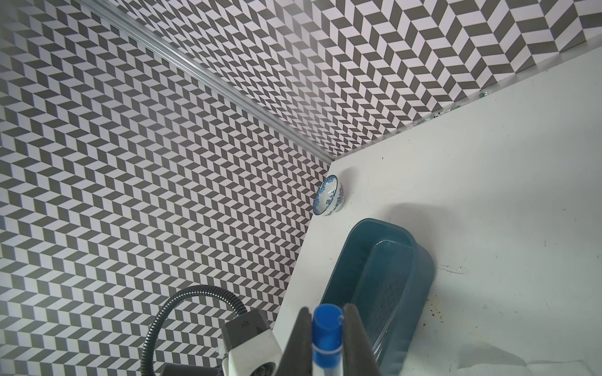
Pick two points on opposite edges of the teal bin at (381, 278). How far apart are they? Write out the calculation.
Real span ≈ 15.7 cm
Opposite edges: (330, 279), (421, 312)
Span in the image = √((421 - 330)² + (312 - 279)²) = 97 px
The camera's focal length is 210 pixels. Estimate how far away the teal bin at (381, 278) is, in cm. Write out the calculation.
Depth = focal length × real span / span in the image = 210 × 15.7 / 97 = 34.0 cm
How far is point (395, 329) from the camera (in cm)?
27.2
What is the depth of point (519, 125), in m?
0.298
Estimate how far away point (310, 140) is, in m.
0.757
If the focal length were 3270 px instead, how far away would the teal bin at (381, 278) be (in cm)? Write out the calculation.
Depth = focal length × real span / span in the image = 3270 × 15.7 / 97 = 529.3 cm
